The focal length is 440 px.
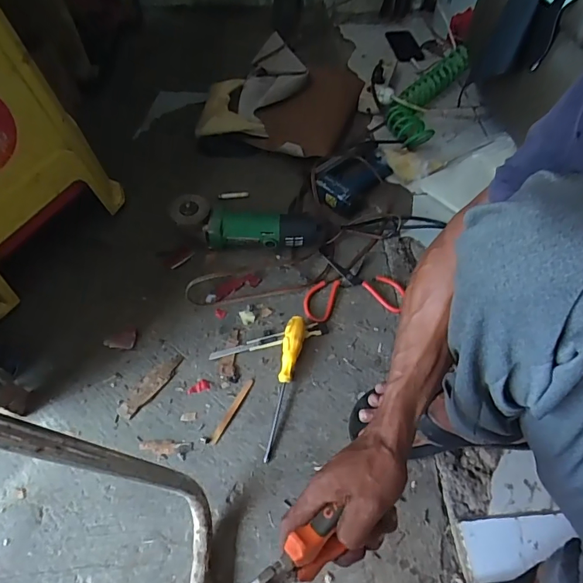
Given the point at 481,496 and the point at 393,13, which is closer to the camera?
the point at 481,496

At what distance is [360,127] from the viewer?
110.3 cm

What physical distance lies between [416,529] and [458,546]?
5.3cm

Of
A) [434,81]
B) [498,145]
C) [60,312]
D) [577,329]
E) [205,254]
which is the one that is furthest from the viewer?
[434,81]

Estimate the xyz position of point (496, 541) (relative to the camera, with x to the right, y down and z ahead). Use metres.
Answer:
(0.259, 0.317, 0.555)

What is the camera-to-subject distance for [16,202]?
0.658 metres

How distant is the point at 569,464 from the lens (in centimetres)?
42.9

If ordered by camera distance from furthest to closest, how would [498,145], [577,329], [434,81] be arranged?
[434,81], [498,145], [577,329]

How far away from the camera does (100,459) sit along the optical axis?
15.02 inches

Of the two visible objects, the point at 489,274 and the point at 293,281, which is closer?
the point at 489,274

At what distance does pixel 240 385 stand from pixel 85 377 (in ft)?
0.795

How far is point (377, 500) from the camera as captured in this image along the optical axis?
359 mm

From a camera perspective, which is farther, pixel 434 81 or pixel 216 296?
pixel 434 81

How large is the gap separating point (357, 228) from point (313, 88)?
521 mm

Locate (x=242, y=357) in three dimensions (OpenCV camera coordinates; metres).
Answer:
(-0.078, 0.106, 0.700)

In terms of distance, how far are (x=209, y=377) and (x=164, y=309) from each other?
0.159 meters

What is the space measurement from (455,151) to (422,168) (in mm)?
145

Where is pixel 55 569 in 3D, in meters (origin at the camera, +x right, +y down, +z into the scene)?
(-0.287, 0.339, 0.534)

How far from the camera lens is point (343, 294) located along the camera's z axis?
2.543ft

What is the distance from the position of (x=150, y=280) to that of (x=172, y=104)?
515 millimetres

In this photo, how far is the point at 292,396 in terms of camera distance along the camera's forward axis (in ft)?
2.184

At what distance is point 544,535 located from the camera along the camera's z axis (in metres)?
0.553

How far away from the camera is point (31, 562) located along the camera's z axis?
53.9cm
